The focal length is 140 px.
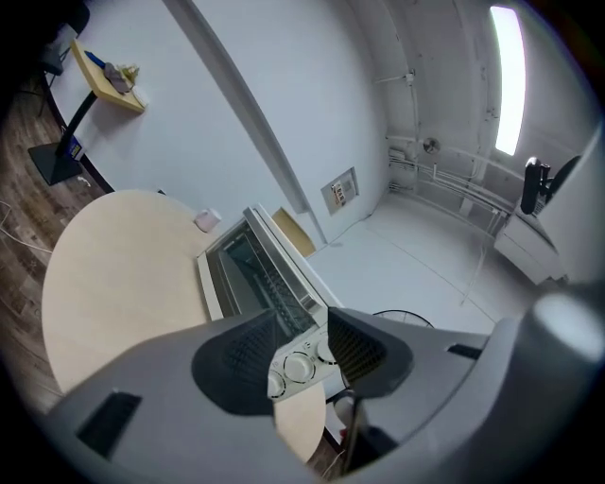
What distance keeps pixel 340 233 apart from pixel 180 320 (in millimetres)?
2124

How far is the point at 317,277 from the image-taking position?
0.250 metres

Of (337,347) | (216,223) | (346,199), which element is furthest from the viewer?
(346,199)

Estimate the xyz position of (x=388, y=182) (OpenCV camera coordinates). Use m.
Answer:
(1.490, -1.026, 2.165)

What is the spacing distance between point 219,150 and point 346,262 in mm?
1892

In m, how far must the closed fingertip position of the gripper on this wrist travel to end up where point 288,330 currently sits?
0.162

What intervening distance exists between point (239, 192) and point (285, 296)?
1.278m

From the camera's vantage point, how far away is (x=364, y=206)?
2124 mm

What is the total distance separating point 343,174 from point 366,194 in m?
0.617

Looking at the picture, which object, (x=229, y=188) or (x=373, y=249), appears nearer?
(x=229, y=188)

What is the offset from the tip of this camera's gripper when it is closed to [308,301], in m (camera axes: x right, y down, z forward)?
(0.001, 0.047, 0.120)

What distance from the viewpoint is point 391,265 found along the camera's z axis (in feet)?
5.433

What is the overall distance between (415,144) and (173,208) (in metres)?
2.494

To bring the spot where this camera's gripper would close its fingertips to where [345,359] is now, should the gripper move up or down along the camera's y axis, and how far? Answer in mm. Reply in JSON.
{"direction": "down", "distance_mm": 21}

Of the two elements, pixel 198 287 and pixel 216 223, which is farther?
pixel 216 223

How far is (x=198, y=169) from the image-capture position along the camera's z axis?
960 mm

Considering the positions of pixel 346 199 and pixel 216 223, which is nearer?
pixel 216 223

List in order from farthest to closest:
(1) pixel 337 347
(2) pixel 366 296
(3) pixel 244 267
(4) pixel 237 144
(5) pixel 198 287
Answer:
(2) pixel 366 296 → (4) pixel 237 144 → (3) pixel 244 267 → (5) pixel 198 287 → (1) pixel 337 347

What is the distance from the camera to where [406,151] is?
156.7 centimetres

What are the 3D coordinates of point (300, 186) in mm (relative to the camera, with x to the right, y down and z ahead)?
(-35, -574, 1427)

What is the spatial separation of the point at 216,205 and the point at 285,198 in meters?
0.706

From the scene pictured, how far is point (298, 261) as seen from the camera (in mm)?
274

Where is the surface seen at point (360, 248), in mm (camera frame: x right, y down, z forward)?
(811, 93, 1939)

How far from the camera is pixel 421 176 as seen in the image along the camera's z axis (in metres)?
1.656

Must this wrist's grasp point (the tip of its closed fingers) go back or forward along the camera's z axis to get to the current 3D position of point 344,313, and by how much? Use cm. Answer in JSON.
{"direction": "back", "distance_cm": 2.7}

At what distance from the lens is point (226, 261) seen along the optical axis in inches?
15.07

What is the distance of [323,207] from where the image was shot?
1.719 meters
